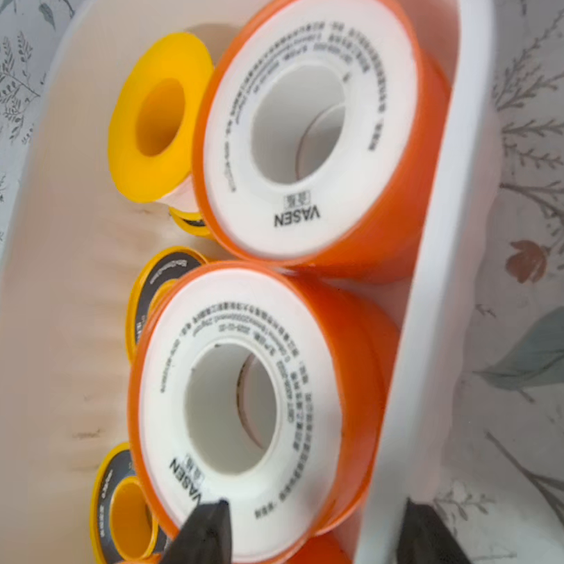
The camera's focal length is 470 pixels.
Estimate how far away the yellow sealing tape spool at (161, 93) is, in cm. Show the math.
Real span ≈ 5.9 cm
Opposite edges: (137, 202), (175, 33)
Span in pixels = √((175 - 137)² + (202 - 33)²) = 173 px
Distance = focal length · real span / span in pixels = 470 · 5.9 / 173 = 16.0 cm
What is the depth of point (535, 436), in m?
0.127
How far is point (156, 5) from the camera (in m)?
0.169
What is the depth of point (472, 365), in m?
0.139
